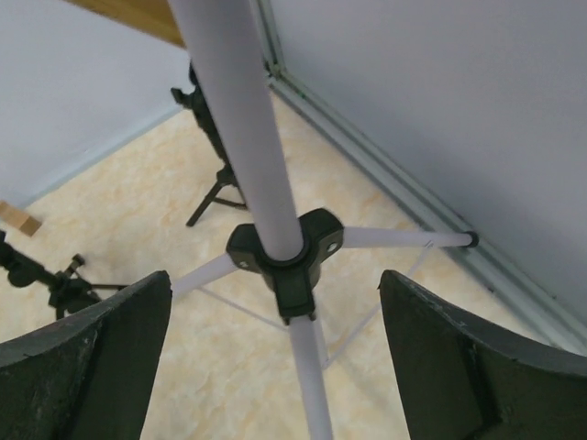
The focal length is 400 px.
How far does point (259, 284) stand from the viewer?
46.1cm

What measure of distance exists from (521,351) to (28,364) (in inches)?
3.48

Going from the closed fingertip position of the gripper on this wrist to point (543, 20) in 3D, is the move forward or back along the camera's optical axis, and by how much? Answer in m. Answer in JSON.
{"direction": "forward", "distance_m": 0.117}

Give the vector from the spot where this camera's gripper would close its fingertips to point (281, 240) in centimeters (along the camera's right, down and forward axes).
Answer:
(0.1, -1.2, 3.1)

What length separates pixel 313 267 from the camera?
7.74 inches

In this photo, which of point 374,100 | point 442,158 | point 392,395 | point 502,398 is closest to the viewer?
point 502,398

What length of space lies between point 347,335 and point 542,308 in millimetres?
199

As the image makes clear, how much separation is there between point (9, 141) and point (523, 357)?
2.196ft

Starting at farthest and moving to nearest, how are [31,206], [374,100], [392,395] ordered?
1. [31,206]
2. [374,100]
3. [392,395]

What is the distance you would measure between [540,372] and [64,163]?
0.697 metres

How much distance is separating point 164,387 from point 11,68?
440 millimetres

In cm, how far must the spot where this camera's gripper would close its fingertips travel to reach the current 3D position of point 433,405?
7.0

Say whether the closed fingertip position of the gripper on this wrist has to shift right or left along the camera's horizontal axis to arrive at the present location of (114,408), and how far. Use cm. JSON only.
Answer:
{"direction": "left", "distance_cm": 3.7}

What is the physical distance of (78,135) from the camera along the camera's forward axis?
0.603 m

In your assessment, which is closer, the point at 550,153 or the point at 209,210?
the point at 550,153

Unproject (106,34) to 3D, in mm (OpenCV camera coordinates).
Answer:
(-254, -252, 531)

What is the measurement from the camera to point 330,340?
0.414 m

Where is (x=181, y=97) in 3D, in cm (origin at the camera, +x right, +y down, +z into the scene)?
(-9.9, -10.8, 34.7)

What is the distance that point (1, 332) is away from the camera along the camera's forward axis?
1.613ft

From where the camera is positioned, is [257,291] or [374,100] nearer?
[257,291]

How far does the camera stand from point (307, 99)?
0.614 metres

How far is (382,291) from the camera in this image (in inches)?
5.70

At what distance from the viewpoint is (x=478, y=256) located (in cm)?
43.9

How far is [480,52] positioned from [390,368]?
0.296 metres

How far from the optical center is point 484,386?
74 millimetres

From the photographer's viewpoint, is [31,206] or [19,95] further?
[31,206]

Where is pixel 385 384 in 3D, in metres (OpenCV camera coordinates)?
(0.089, 0.160, 0.383)
